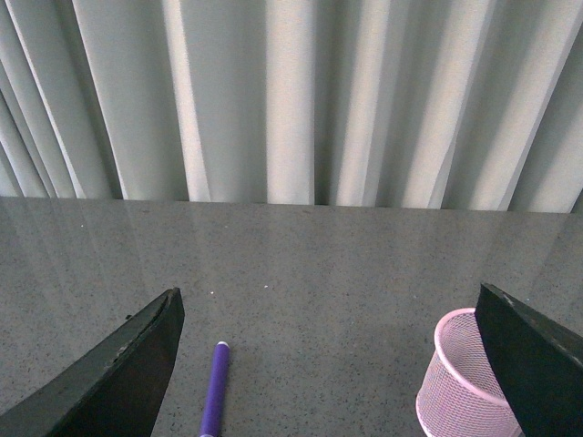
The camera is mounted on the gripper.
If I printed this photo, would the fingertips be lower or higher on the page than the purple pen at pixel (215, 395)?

higher

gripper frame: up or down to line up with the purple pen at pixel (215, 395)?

down

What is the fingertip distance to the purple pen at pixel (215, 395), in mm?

289 millimeters

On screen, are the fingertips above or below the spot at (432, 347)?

above

